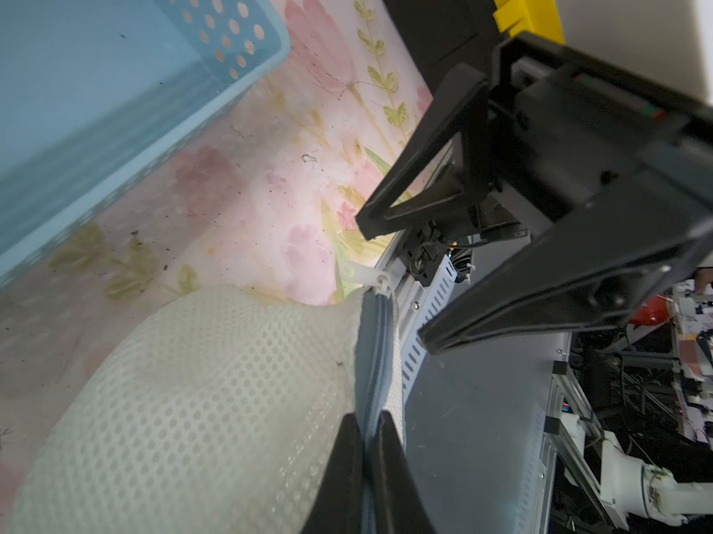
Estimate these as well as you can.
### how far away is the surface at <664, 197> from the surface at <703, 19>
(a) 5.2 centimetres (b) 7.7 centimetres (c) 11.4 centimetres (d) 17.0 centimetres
(a)

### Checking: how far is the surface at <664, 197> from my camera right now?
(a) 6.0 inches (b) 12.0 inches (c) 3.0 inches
(c)

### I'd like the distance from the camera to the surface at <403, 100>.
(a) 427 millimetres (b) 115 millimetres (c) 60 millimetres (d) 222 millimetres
(a)

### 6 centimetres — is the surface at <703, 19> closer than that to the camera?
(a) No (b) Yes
(a)

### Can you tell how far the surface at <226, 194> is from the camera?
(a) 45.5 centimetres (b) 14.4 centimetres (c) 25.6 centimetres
(c)

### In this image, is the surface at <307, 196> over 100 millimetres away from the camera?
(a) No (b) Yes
(b)

